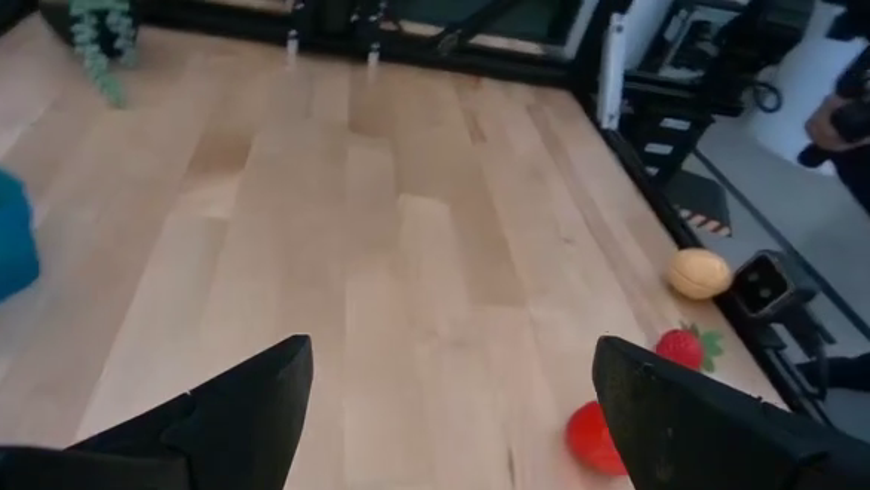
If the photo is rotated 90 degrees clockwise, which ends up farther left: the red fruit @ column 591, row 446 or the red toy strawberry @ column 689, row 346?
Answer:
The red fruit
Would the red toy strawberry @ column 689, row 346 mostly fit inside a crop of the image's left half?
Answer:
No
